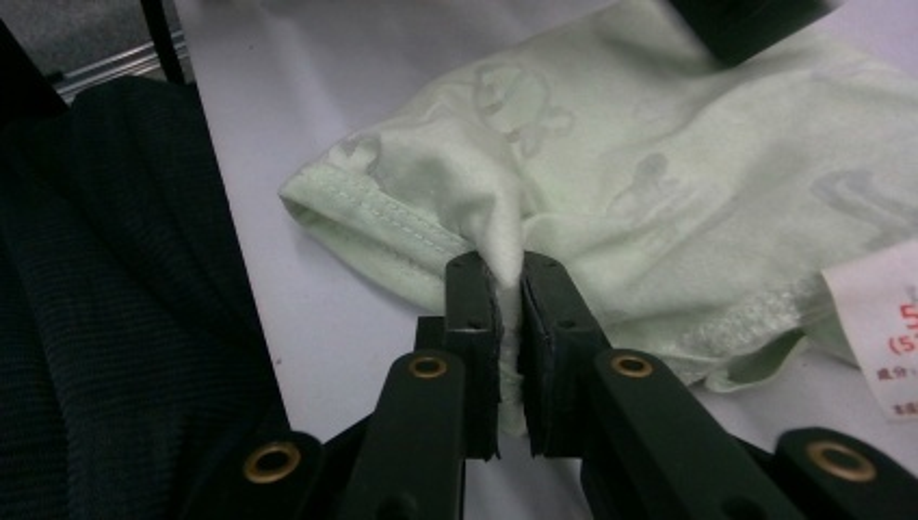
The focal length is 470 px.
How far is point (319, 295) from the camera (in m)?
0.12
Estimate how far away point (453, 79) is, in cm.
13.3
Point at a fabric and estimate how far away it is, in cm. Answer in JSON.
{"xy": [139, 384], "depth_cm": 18.4}
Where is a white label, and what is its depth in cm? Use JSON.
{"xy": [875, 282], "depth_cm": 8.5}
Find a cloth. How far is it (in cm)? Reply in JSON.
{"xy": [700, 178], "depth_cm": 10.4}
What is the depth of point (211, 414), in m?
0.19
